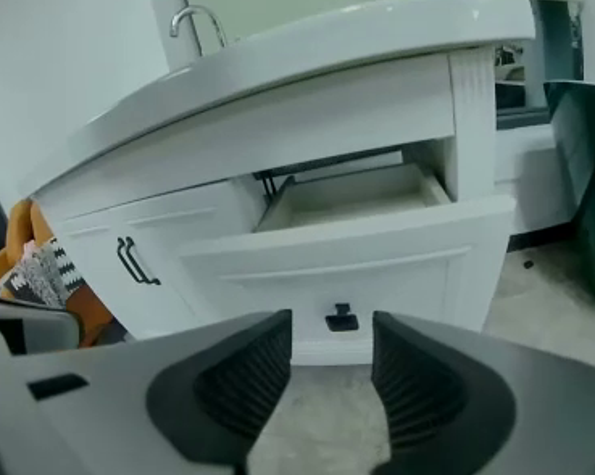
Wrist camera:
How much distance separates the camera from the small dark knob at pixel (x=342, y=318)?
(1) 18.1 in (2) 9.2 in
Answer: 2
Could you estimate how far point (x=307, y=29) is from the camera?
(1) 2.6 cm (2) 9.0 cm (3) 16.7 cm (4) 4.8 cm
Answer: 3
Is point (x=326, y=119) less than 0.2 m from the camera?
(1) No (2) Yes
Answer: 1
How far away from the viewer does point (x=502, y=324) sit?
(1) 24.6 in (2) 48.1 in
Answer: 1
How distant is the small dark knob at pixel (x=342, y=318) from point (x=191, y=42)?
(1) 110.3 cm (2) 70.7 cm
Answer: 1
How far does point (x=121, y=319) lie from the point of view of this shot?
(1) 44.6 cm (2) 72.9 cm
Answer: 2
